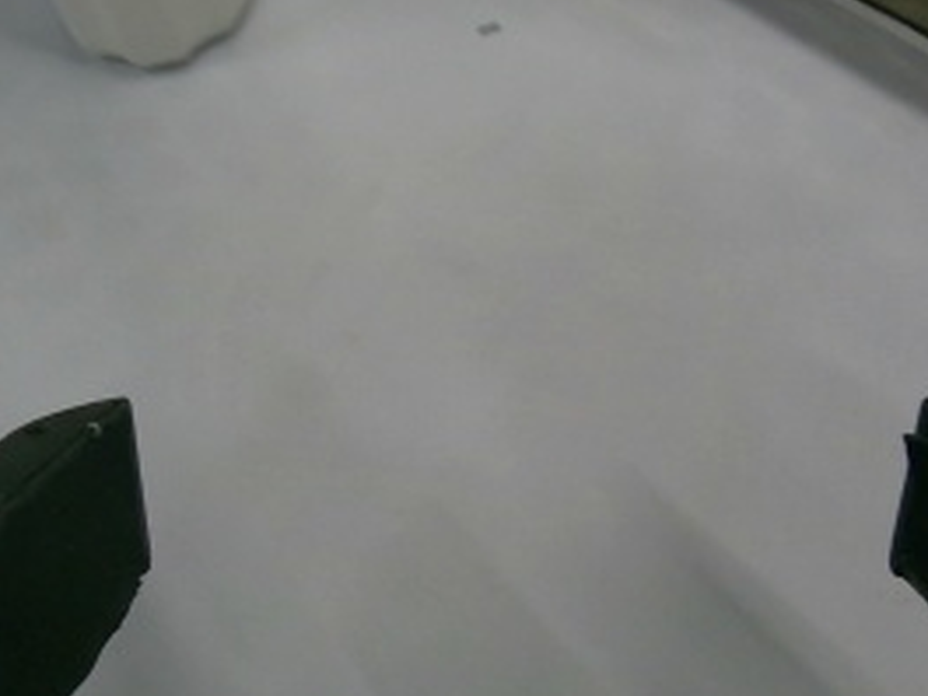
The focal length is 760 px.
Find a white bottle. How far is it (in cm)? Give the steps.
Pixel: (145, 8)
Edge pixels: (61, 12), (243, 12)
Size in the image = 243 − 61 = 182 px
Physical size ≈ 4.3 cm
Distance = focal length × physical size / size in the image = 760 × 4.3 / 182 = 18.0 cm
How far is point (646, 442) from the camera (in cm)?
13.7
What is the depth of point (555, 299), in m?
0.153
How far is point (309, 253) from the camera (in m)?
0.162
